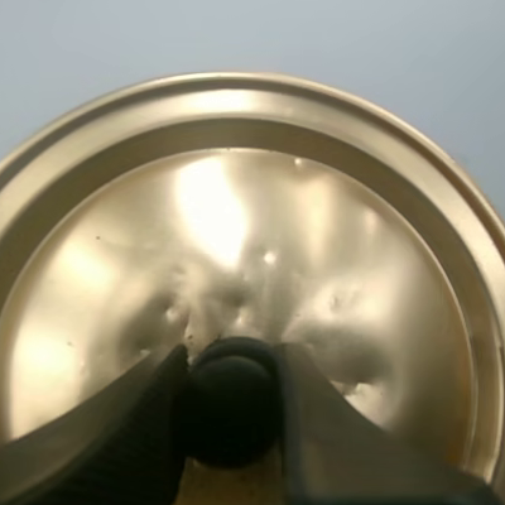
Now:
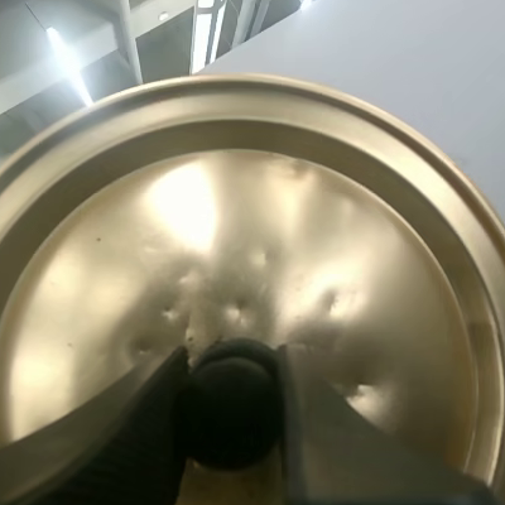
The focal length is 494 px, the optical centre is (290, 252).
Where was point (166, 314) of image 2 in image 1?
moved
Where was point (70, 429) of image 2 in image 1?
on the gripper
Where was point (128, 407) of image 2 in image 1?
on the gripper
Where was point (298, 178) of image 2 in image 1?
moved
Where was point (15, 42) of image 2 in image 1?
out of view
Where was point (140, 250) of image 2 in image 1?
moved
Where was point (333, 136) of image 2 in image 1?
moved
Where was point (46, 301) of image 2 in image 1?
moved
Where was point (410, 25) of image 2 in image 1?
out of view
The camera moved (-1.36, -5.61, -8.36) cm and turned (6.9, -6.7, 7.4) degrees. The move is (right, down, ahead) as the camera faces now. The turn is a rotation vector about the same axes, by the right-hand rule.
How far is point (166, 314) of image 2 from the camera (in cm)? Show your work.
Match in image 1: it moved, so can't triangulate
Estimated depth: about 14.9 cm
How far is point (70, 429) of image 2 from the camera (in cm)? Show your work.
Match in image 1: it moves with the camera, so can't triangulate
Estimated depth: about 7.9 cm
